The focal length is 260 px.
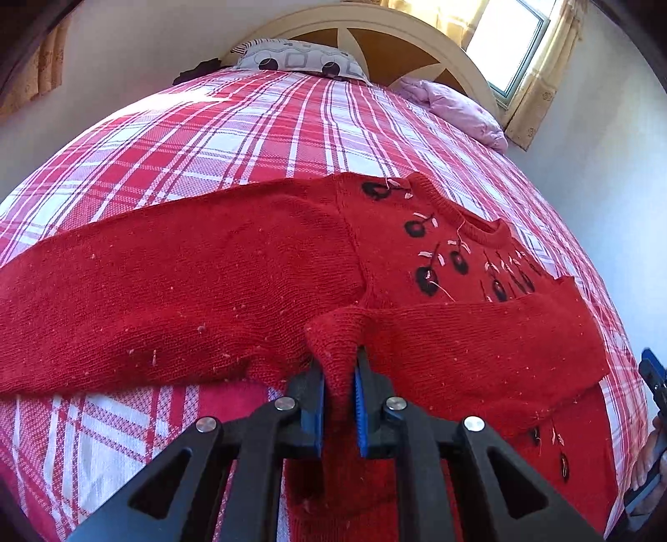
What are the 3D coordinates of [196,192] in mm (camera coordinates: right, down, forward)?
(-119, -81, 186)

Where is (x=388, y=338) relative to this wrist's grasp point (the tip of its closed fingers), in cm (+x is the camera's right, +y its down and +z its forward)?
(3.1, -0.5, 1.3)

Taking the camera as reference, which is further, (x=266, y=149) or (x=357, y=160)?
(x=357, y=160)

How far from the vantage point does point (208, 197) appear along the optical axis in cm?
17.7

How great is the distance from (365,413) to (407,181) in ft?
0.818

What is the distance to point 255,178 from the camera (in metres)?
0.216

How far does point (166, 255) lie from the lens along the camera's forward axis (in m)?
0.136

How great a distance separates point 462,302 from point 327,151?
0.231m

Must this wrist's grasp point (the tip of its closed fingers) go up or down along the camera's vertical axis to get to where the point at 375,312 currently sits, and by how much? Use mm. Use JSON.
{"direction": "up", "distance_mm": 20}

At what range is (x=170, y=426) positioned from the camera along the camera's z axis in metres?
0.088

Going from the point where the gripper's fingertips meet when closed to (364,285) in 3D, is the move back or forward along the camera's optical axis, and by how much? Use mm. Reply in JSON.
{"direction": "forward", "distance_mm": 33}

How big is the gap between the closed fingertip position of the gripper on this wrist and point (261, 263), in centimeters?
7.0

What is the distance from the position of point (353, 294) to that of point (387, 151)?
28.6cm

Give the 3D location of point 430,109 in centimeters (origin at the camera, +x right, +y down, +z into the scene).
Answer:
(43.0, -80.1, 89.8)

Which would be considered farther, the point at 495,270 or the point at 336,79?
the point at 336,79

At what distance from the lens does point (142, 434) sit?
0.260ft

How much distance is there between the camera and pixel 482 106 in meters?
1.152

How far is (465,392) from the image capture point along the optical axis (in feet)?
0.446

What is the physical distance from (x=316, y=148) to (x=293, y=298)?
0.226 metres

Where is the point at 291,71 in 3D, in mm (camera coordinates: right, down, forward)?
(-188, -915, 791)

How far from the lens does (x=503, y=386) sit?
14.5 cm

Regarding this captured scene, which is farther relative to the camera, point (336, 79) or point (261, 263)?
point (336, 79)

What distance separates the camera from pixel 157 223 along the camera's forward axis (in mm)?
148

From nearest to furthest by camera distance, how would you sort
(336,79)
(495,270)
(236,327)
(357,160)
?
(236,327) < (495,270) < (357,160) < (336,79)

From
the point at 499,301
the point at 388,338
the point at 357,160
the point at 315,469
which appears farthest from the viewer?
the point at 357,160

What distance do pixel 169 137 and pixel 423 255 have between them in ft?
1.065

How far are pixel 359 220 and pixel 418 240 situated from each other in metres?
0.055
